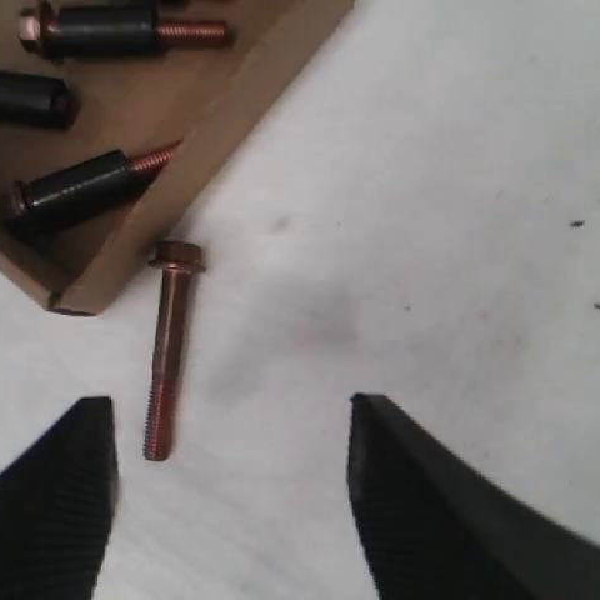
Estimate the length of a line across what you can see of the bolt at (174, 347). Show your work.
Physical size ≈ 7.4 cm
Edge pixels: (171, 452), (178, 241)
Size in pixels = sqrt((178 - 171)^2 + (452 - 241)^2) = 211 px
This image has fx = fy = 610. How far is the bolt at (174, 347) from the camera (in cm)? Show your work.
Depth = focal length * physical size / size in pixels = 610 * 7.4 / 211 = 21.4 cm
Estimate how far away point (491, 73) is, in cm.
22.8
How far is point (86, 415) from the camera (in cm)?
10.5
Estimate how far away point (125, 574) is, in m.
0.21
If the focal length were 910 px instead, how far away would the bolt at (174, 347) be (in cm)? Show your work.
Depth = focal length * physical size / size in pixels = 910 * 7.4 / 211 = 31.9 cm
